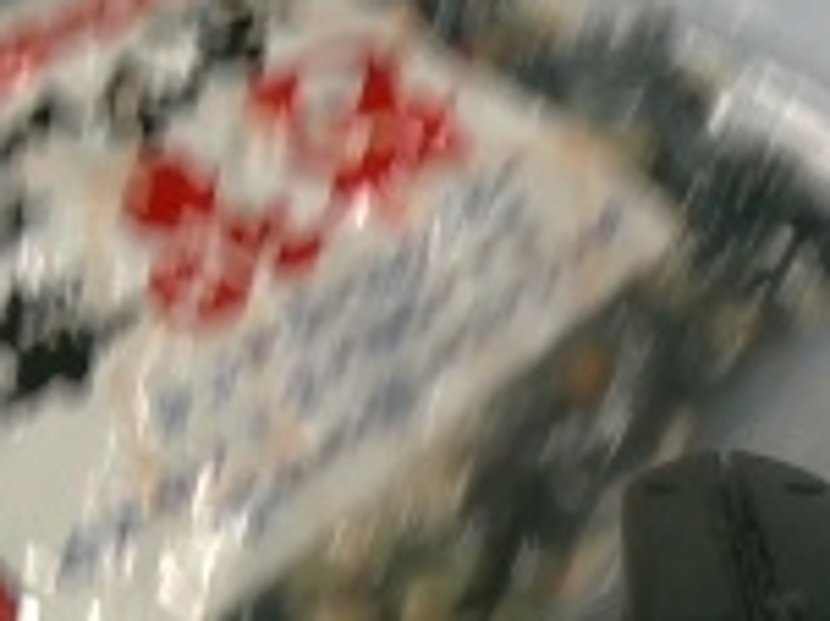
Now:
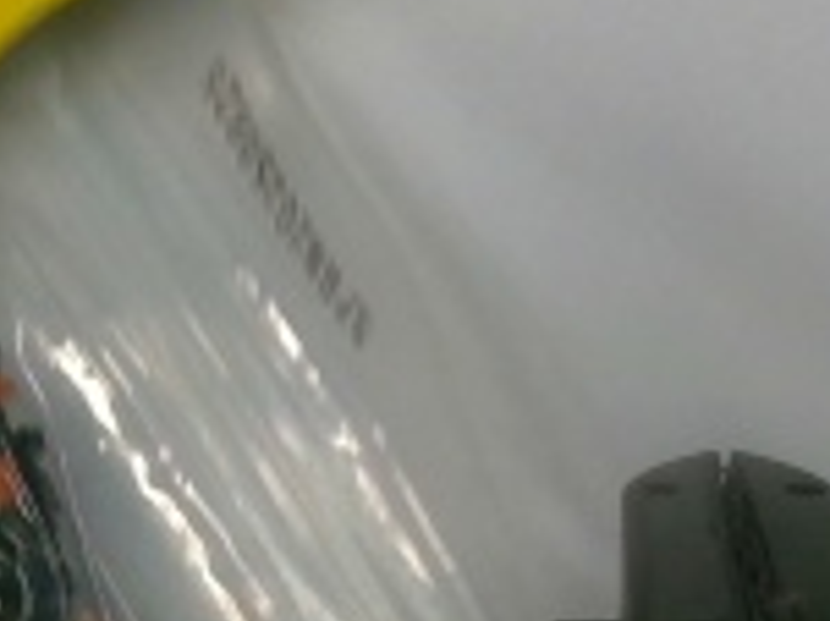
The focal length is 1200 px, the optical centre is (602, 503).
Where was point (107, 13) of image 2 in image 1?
out of view
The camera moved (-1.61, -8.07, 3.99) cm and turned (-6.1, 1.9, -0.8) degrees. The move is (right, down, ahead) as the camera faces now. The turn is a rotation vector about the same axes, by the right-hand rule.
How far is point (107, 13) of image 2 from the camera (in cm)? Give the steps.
In image 1: out of view, so can't triangulate
Depth by eye ≈ 15.5 cm
